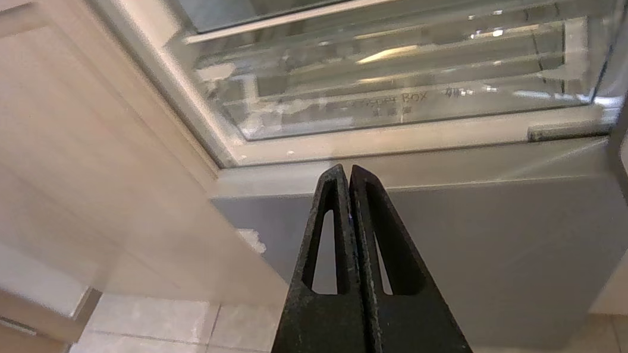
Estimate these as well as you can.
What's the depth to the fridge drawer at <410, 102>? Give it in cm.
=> 50.7 cm
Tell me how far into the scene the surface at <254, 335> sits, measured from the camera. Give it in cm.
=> 130.9 cm
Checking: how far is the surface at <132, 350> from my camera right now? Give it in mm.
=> 1440 mm
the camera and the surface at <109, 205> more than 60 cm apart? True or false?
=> true
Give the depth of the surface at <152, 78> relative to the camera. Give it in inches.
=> 22.6 in
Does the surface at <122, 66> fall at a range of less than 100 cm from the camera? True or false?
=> true
